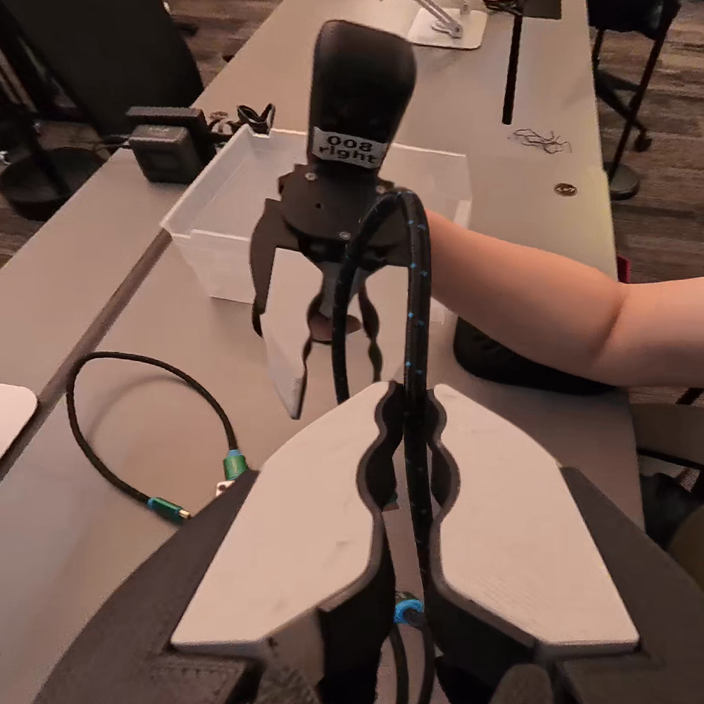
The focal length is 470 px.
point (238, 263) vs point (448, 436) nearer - Point (448, 436).
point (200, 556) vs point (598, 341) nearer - Point (200, 556).
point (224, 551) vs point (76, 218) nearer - Point (224, 551).
